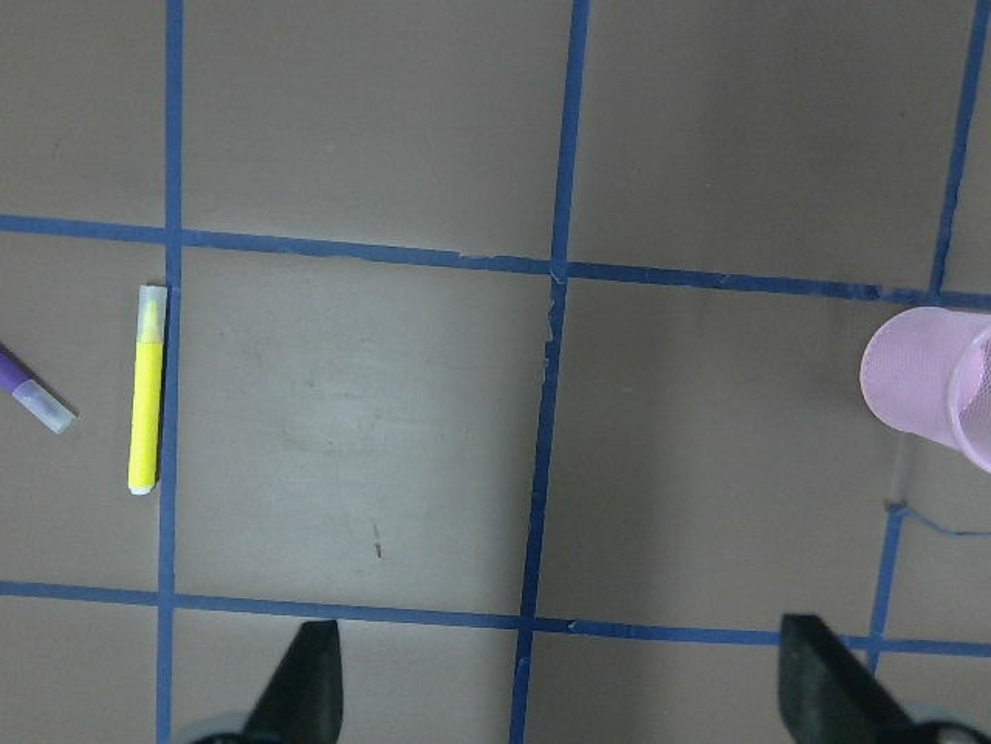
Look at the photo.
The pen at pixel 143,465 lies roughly 39 cm from the fingertips.
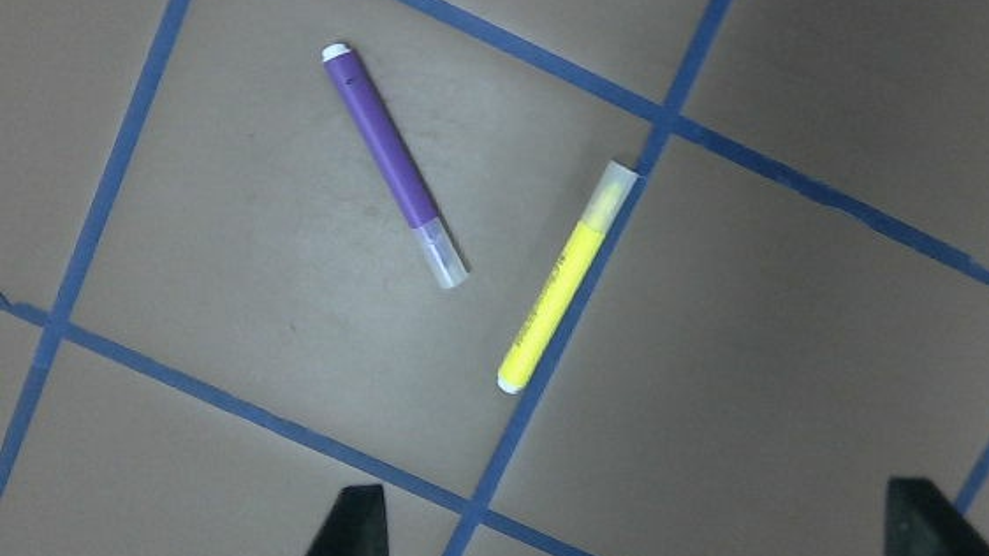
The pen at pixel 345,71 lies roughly 29 cm from the fingertips.
